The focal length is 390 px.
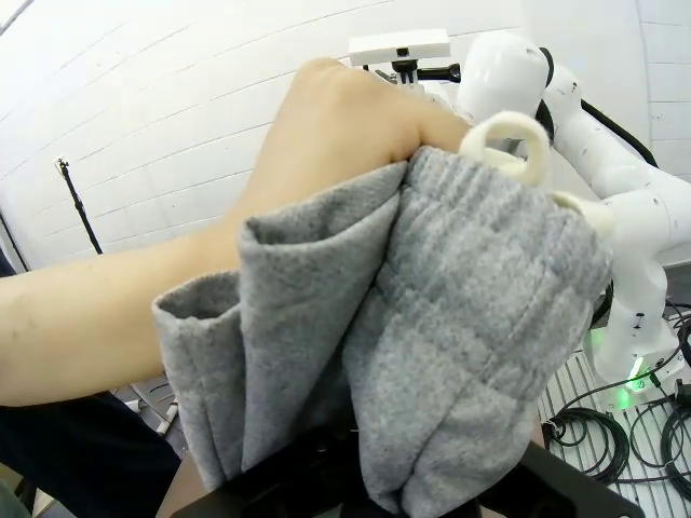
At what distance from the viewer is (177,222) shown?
1.987 m

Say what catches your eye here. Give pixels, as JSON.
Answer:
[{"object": "cream drawstring", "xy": [590, 212]}]

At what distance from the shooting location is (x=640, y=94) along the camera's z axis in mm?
1340

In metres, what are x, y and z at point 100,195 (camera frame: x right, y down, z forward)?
(-1.441, -0.404, 1.978)

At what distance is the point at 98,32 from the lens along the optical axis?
4.948 ft

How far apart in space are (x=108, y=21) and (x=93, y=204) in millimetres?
1089

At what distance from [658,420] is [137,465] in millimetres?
918

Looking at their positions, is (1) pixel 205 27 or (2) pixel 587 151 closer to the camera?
(2) pixel 587 151

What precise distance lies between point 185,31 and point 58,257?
1.841m

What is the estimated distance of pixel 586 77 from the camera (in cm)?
137.0

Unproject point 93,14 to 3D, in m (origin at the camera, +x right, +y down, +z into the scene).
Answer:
(-1.334, -1.327, 1.453)

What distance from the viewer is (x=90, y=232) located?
1.563 meters

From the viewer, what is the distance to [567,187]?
5.292 ft

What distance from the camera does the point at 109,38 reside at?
152.4 cm

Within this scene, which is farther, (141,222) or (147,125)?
(141,222)

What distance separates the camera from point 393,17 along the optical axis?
4.607 feet

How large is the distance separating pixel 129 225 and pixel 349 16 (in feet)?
5.377
